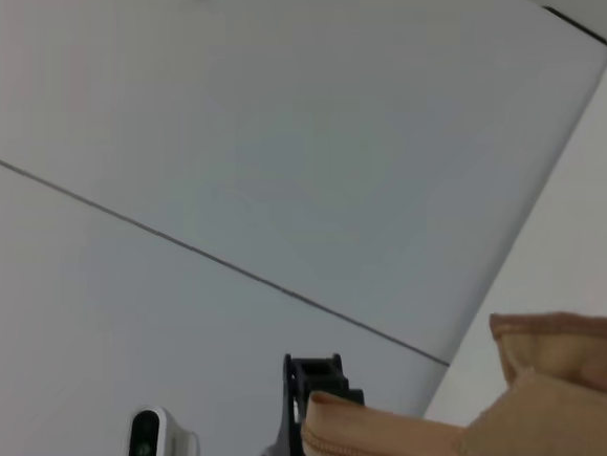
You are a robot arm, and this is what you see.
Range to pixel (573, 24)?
0.678 m
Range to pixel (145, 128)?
0.636 m
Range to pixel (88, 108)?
0.626 m
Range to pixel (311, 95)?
0.655 m
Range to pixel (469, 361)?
0.677 m
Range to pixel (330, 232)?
0.678 m
